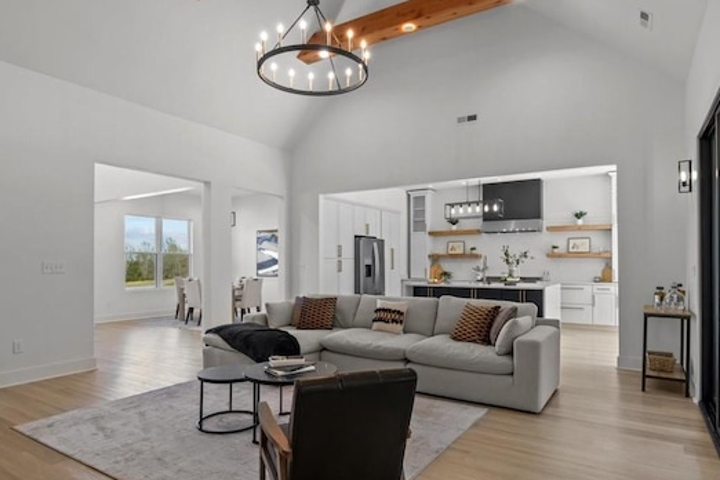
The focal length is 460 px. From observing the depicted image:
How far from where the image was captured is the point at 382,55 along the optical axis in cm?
704

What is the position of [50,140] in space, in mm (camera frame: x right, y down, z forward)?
(-3320, -1070, 4963)

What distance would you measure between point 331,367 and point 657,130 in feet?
15.0

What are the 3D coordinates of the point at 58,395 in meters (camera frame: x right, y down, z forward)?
(-2.79, 1.44, 4.23)

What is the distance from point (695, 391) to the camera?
4053mm

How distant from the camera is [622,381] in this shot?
475 cm

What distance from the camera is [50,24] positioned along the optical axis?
4560 millimetres

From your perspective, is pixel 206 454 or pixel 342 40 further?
pixel 342 40

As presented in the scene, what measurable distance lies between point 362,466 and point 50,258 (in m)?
4.53

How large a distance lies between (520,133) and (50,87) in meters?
5.56

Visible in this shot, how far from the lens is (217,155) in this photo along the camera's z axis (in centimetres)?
697

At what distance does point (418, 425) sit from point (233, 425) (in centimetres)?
138

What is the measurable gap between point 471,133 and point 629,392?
3.75 meters

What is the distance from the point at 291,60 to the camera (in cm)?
652

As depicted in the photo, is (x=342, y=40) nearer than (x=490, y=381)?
No

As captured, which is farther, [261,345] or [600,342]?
[600,342]

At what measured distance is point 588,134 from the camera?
5709 mm

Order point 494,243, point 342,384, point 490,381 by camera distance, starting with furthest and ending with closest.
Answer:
point 494,243, point 490,381, point 342,384

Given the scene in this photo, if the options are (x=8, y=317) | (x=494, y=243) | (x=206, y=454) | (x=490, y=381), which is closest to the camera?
(x=206, y=454)

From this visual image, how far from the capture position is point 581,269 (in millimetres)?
8932

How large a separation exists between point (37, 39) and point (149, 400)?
3697 mm

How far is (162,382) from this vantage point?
4.65 metres

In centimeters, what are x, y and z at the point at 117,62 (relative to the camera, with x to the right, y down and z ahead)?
(-272, -199, 524)
